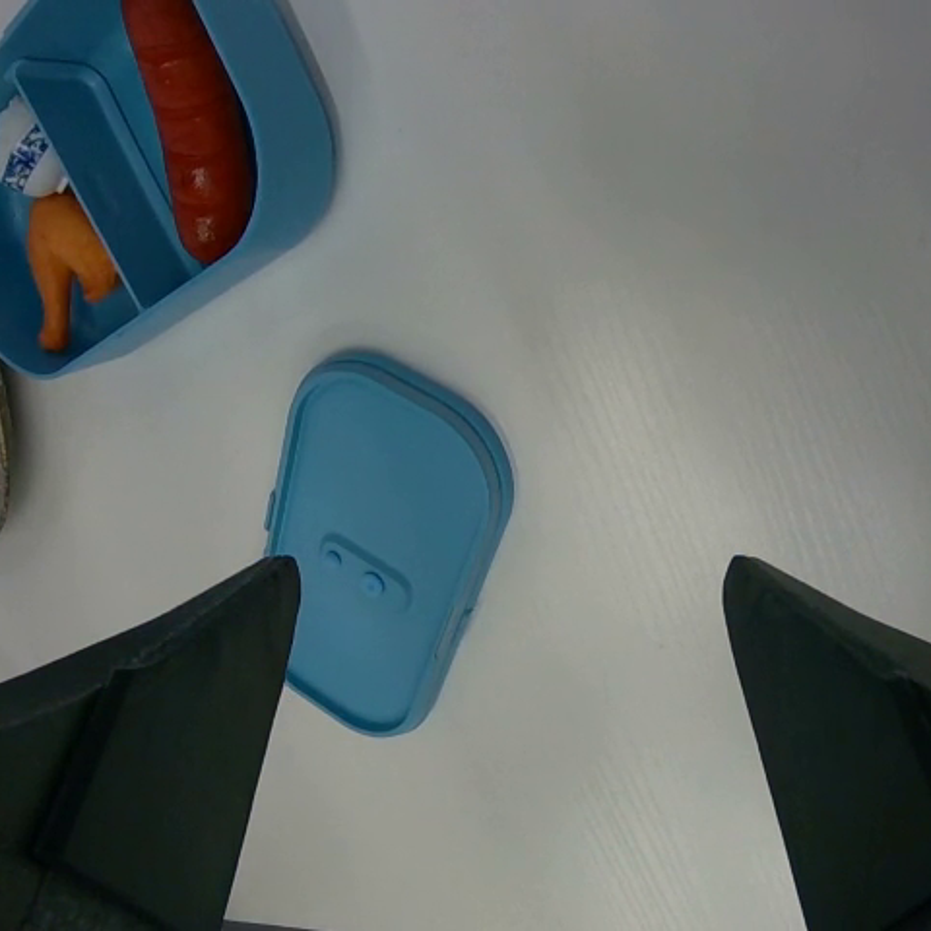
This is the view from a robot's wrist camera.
After turning the image 90 degrees clockwise, is the blue lid above or below the red sausage? Answer: Below.
If a scanner read this picture from top to bottom, which of the red sausage or the blue lid would get scanned first? Answer: The red sausage.
Which is safer from a crop that removes the top part of the photo, the red sausage or the blue lid? Answer: The blue lid.
Which direction, right or left, do you sweep the red sausage to get it closer to the gripper, as the camera sees it? Answer: Right.
